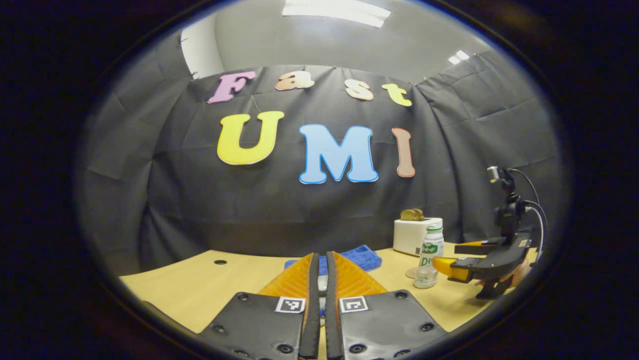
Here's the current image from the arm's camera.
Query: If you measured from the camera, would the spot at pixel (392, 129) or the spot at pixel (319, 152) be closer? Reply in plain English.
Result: The spot at pixel (319, 152), I think.
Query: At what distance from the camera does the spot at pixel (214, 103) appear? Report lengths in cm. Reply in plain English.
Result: It's 71.1 centimetres away.
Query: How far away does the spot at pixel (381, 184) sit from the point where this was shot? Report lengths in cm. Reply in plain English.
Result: It's roughly 73.5 centimetres from the lens.
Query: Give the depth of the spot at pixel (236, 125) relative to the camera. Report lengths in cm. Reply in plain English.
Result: It's about 69.7 centimetres away.
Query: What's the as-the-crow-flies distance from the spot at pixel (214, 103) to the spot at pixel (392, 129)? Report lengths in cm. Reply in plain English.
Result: I get 108.7 centimetres.
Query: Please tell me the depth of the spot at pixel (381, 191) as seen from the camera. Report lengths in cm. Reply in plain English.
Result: It's roughly 72.5 centimetres from the lens.
